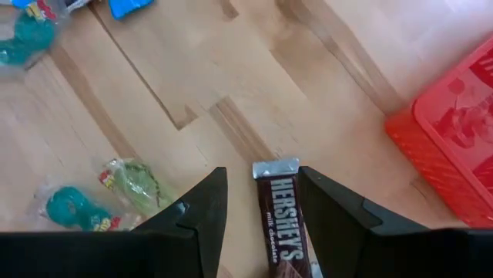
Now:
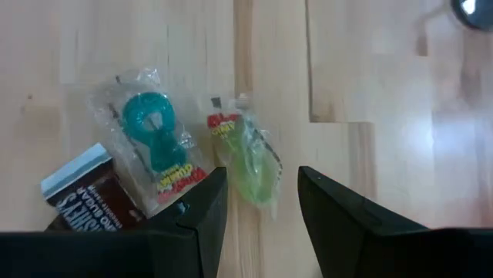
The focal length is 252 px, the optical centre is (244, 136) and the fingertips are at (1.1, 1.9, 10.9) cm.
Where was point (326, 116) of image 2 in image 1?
[187, 117]
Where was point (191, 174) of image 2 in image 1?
[111, 224]
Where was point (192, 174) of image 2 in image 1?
[111, 224]
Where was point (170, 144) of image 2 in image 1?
[87, 216]
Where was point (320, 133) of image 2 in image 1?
[190, 132]
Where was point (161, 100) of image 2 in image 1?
[67, 191]
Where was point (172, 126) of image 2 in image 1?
[82, 204]
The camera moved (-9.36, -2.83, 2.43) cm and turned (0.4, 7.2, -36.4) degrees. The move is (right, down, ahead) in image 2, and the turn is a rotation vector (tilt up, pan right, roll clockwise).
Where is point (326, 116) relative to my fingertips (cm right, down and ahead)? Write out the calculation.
Match in image 1: (187, 117)
Lens distortion: small
Corrected for the turn = (187, 117) rotated by (-0.4, -7.2, 36.4) degrees = (178, 77)
Parallax in x = 178 - 326 = -148 px
Pixels from centre = 178 - 244 = -66 px
Depth = (focal length * move right - pixels from centre * move ahead) / parallax = (252 * (-9.36) - (-66) * 2.43) / (-148) = (-2358.72 - (-160.38)) / (-148) = -2198.34 / (-148) = 14.9 cm
Right of the camera = (x - centre x) * depth / focal length = (326 - 244) * 14.9 / 252 = 4.8 cm
Down from the camera = (y - centre y) * depth / focal length = (116 - 136) * 14.9 / 252 = -1.2 cm
From the fingertips = (right, down, depth) - fingertips = (4.8, -1.2, 14.9) - (1.1, 1.9, 10.9) = (3.7, -3.1, 4.0) cm
Would the fingertips close on that exact spot? no
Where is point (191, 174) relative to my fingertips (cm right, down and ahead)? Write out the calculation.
Match in image 1: (111, 224)
Lens distortion: small
Corrected for the turn = (111, 224) rotated by (-0.4, -7.2, 36.4) degrees = (39, 119)
Parallax in x = 39 - 191 = -152 px
Pixels from centre = 39 - 244 = -205 px
Depth = (focal length * move right - pixels from centre * move ahead) / parallax = (252 * (-9.36) - (-205) * 2.43) / (-152) = (-2358.72 - (-498.15)) / (-152) = -1860.57 / (-152) = 12.2 cm
Right of the camera = (x - centre x) * depth / focal length = (191 - 244) * 12.2 / 252 = -2.6 cm
Down from the camera = (y - centre y) * depth / focal length = (174 - 136) * 12.2 / 252 = 1.8 cm
From the fingertips = (right, down, depth) - fingertips = (-2.6, 1.8, 12.2) - (1.1, 1.9, 10.9) = (-3.7, -0.1, 1.3) cm
Would the fingertips close on that exact spot? maybe
